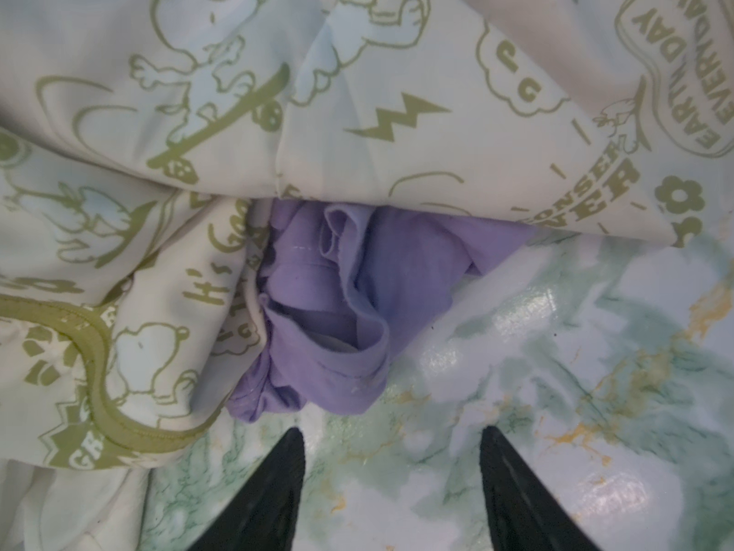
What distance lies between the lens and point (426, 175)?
0.09m

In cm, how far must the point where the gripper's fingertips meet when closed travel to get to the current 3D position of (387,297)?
4.7

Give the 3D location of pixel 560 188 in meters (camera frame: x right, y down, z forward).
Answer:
(0.062, -0.026, 0.093)

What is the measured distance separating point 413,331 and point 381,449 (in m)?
0.07

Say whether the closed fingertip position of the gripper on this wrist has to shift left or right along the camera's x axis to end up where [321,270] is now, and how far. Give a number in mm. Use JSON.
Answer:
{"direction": "left", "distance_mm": 23}

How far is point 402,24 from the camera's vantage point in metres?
0.09

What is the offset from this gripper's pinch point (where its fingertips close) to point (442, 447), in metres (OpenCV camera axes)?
(0.031, 0.031, 0.055)

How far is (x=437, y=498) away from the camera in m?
0.15

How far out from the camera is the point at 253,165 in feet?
0.29

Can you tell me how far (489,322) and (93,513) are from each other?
239mm

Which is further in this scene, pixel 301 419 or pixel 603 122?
pixel 301 419

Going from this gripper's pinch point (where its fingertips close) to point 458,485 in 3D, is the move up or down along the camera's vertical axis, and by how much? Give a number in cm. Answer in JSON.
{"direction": "down", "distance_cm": 4.6}

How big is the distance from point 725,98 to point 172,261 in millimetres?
225

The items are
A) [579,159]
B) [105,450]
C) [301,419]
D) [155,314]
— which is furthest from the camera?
[301,419]

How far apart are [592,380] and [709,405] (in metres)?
0.04

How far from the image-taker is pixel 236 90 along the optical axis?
3.37 inches

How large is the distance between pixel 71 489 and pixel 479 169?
26.2 centimetres

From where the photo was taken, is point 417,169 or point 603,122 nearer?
point 417,169

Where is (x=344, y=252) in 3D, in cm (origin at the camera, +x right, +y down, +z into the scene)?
(-0.7, -0.7, 10.0)

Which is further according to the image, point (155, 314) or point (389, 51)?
point (155, 314)

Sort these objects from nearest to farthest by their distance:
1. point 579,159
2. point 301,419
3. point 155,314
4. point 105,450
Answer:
point 579,159 < point 155,314 < point 105,450 < point 301,419

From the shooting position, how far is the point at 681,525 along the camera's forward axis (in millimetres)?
117

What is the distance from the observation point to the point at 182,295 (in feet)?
0.37

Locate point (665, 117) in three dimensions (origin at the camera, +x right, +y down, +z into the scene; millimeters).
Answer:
(130, -64, 122)

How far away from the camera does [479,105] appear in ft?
0.30

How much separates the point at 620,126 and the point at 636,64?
2.2 cm

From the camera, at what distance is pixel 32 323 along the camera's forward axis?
151 millimetres
